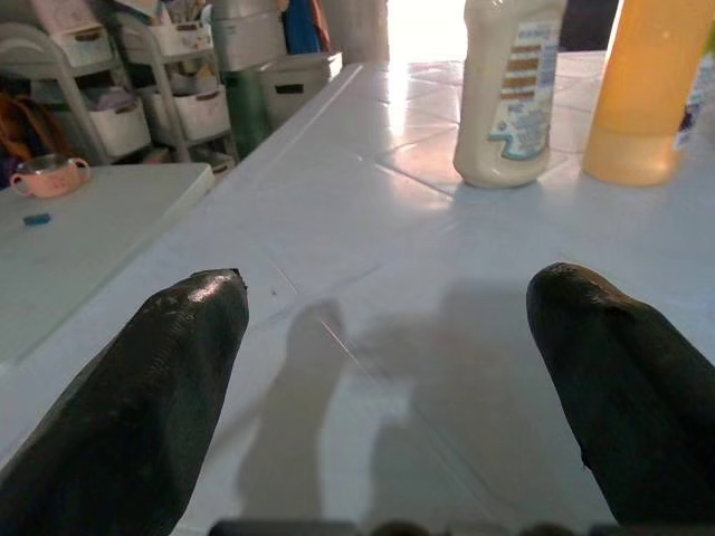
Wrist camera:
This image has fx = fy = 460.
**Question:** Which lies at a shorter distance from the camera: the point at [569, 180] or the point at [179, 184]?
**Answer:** point at [569, 180]

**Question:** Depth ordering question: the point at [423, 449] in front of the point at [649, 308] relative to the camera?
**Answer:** no

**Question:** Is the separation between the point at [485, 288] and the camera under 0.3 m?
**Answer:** yes

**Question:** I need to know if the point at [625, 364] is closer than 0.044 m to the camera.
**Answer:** no

